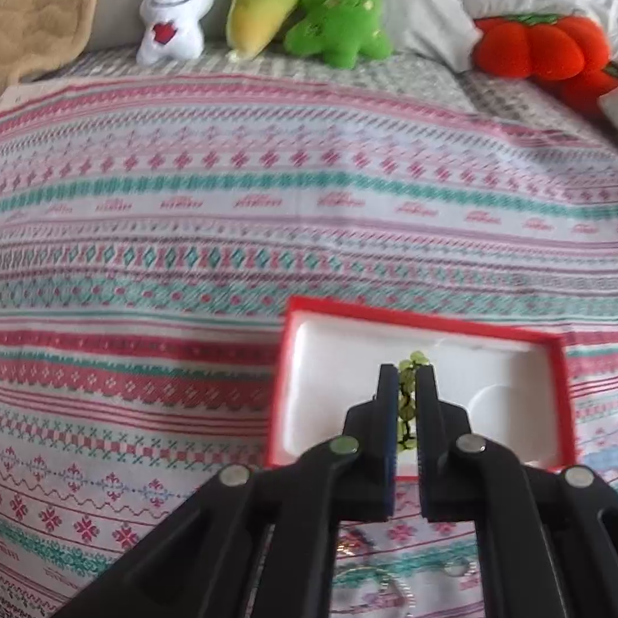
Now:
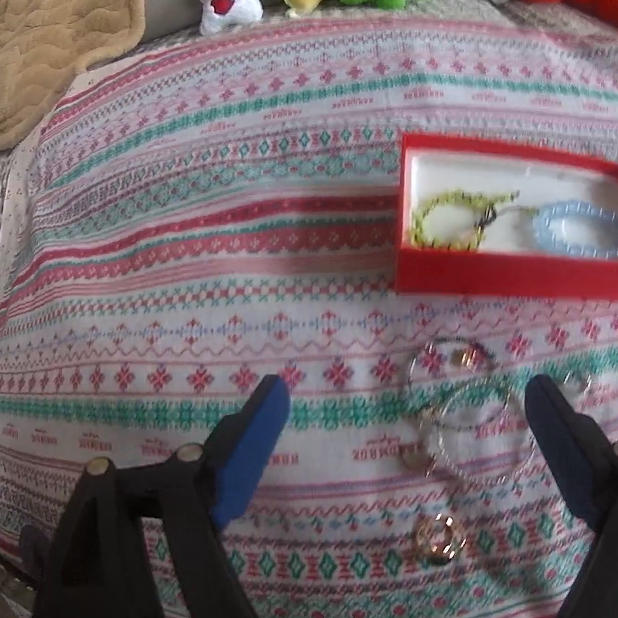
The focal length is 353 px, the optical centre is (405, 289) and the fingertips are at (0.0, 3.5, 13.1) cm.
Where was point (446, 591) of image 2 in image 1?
out of view
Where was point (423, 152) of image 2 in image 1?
[313, 317]
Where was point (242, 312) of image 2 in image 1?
[118, 471]
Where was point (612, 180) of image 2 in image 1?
[537, 350]
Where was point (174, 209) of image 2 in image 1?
[57, 315]
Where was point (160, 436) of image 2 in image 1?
[60, 571]
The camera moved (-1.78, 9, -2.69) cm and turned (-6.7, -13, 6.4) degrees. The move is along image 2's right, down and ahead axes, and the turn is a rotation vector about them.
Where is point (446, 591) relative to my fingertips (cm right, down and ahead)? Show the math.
Same point in image 1: out of view, so can't triangulate
Depth ≈ 14.1 cm
Right of the camera ≈ 2.3 cm
Down from the camera ≈ 16.7 cm
Offset = (right, down, depth) - fingertips = (2.3, 16.7, 14.1) - (0.0, 3.5, 13.1) = (2.3, 13.2, 1.0) cm
Between the fingers? no
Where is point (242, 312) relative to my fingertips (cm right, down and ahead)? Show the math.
Same point in image 1: (118, 471)
Lens distortion: too large to triangulate
Depth ≈ 20.7 cm
Right of the camera ≈ -10.3 cm
Down from the camera ≈ 1.4 cm
Offset = (right, down, depth) - fingertips = (-10.3, 1.4, 20.7) - (0.0, 3.5, 13.1) = (-10.3, -2.1, 7.6) cm
Between the fingers? no
